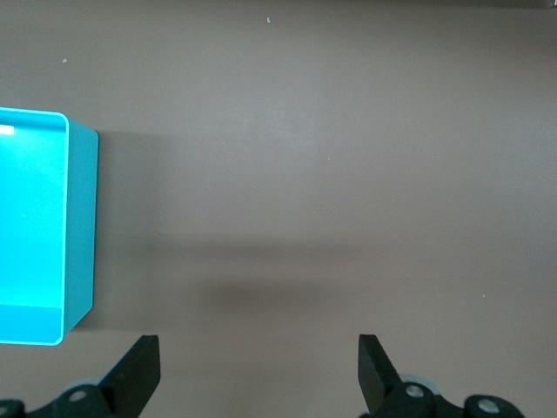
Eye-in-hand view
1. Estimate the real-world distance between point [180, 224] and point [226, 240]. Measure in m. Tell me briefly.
The Euclidean distance from point [180, 224] to point [226, 240] measures 0.08 m.
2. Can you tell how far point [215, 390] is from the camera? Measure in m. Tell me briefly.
Measured from the camera, point [215, 390] is 0.60 m away.
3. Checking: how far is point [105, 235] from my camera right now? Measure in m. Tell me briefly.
From where the picture was taken, point [105, 235] is about 0.56 m away.
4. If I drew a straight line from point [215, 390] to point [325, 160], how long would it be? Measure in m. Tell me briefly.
Point [215, 390] and point [325, 160] are 0.45 m apart.
